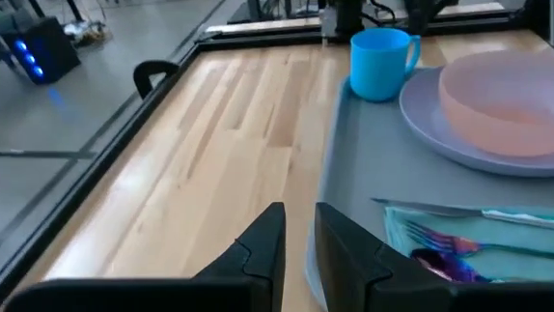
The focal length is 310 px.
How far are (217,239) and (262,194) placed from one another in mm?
80

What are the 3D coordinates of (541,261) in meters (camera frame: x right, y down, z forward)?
(0.238, 0.094, 0.276)

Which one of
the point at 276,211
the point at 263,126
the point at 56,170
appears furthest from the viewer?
the point at 56,170

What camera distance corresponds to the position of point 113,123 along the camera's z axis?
2392 millimetres

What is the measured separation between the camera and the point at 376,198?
0.36 meters

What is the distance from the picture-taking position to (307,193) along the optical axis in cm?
38.9

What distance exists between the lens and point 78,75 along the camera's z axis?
10.610 feet

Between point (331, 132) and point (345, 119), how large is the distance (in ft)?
0.18

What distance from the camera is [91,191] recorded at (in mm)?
439

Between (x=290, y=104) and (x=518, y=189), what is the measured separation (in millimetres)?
351

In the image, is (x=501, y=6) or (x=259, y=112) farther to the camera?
(x=501, y=6)

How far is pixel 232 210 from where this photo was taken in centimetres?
38.4

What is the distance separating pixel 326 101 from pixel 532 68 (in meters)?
0.30

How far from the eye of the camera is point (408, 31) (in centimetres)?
69.0

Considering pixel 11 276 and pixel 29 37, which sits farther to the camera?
pixel 29 37

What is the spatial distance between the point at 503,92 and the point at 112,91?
3.04 metres

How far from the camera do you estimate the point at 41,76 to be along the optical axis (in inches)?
124.20

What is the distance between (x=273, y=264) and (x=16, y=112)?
3605 millimetres

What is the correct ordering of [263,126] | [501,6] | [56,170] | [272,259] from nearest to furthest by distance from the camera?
[272,259]
[263,126]
[501,6]
[56,170]

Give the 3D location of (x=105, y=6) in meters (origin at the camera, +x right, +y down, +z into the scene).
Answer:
(-2.703, -2.358, 4.937)

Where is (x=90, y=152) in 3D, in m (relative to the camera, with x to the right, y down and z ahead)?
(-1.282, -0.026, 2.126)

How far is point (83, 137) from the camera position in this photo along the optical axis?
7.512ft

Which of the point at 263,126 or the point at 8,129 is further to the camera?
the point at 8,129
